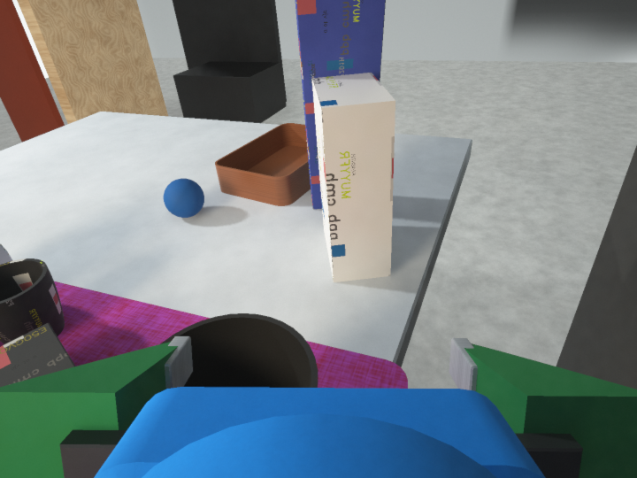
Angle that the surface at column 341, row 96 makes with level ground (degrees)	0
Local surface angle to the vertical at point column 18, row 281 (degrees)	6
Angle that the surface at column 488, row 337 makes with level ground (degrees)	0
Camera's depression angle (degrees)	34
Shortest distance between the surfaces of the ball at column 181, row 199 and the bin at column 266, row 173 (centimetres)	3.6
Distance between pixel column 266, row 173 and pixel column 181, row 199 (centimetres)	13.5
